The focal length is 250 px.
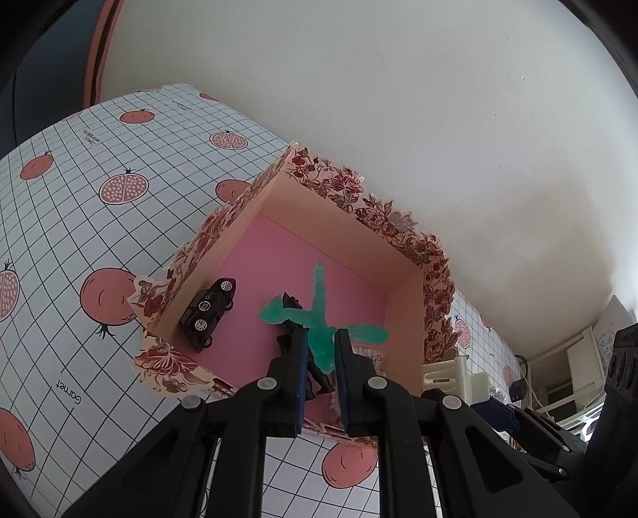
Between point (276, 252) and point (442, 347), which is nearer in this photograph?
point (442, 347)

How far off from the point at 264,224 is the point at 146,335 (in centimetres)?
22.6

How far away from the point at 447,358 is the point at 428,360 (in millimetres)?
27

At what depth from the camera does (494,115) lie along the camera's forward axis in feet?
0.997

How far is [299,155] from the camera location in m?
0.244

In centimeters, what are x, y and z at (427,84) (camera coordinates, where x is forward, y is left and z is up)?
(32.7, -21.0, 36.2)

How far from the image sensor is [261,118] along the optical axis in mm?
494

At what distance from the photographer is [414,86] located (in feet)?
1.122

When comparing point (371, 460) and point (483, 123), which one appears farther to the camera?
point (483, 123)

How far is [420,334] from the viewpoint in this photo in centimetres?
24.9

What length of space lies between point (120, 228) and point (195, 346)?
0.162m

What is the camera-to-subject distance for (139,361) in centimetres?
9.1

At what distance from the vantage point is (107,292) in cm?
16.8

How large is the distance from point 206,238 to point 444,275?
0.249m

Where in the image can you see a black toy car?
[207,311]

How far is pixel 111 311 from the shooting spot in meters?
0.163

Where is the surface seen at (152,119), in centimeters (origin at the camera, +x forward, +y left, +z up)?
(30.8, 30.5, 28.6)

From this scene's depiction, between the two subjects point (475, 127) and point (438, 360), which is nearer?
point (438, 360)

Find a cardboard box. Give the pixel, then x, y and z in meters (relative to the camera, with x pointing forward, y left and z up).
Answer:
(331,190), at (0.269, -0.016, 0.095)
